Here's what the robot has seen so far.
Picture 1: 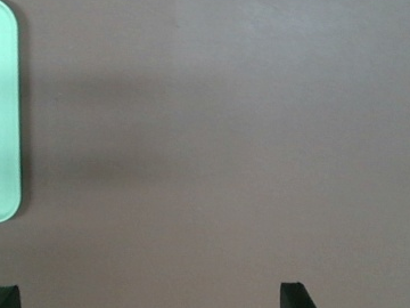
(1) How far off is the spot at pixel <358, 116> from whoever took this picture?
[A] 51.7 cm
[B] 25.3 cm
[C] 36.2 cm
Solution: [A] 51.7 cm
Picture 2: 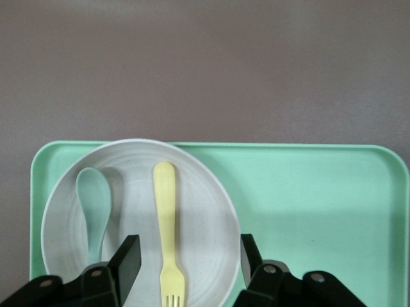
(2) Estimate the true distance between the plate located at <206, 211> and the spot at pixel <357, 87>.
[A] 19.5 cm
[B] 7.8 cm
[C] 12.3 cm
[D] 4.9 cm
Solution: [A] 19.5 cm
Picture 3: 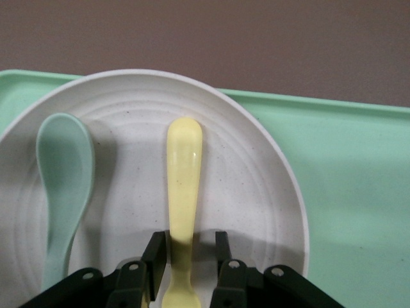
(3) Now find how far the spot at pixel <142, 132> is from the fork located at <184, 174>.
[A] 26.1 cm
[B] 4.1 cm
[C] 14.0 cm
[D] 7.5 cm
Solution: [B] 4.1 cm
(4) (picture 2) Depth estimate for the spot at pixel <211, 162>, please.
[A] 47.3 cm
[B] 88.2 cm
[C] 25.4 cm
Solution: [C] 25.4 cm
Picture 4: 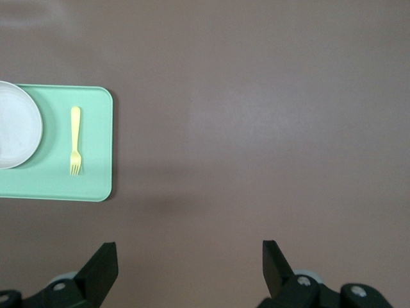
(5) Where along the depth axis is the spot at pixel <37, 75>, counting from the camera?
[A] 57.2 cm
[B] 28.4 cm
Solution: [A] 57.2 cm
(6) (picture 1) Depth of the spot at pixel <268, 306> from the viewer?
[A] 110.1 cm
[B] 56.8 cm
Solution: [B] 56.8 cm
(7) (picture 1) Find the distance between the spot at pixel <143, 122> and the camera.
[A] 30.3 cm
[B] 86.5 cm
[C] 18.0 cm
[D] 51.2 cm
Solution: [D] 51.2 cm
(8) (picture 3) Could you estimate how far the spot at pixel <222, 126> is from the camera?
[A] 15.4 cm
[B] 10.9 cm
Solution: [A] 15.4 cm
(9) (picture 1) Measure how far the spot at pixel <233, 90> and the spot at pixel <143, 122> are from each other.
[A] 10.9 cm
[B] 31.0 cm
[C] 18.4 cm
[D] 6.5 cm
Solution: [A] 10.9 cm
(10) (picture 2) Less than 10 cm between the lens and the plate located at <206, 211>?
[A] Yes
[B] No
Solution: [B] No
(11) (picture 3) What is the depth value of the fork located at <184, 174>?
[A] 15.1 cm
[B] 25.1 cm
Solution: [A] 15.1 cm
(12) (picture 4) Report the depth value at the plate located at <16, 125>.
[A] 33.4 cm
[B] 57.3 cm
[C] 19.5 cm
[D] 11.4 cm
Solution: [B] 57.3 cm
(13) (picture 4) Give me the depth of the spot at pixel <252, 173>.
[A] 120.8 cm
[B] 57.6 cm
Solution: [B] 57.6 cm
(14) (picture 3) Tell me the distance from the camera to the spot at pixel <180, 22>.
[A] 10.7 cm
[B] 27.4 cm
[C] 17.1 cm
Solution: [C] 17.1 cm
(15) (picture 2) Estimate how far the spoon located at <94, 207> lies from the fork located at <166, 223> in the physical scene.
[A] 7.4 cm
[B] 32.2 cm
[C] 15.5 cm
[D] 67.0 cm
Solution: [A] 7.4 cm
